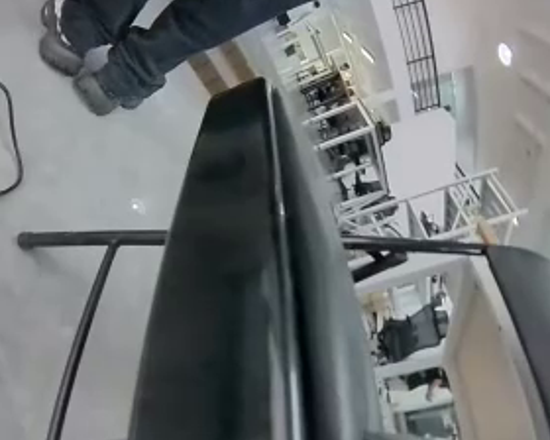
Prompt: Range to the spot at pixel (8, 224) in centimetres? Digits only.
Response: 34.7

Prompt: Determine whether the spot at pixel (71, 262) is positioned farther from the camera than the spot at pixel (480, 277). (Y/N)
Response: N

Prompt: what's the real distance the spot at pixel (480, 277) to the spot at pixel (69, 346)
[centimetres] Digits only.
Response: 79.6

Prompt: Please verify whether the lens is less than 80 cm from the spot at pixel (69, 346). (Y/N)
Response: Y

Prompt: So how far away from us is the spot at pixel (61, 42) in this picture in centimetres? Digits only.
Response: 55.6

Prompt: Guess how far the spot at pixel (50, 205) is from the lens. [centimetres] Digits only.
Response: 43.0

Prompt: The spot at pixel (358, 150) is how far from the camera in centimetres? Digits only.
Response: 454.9

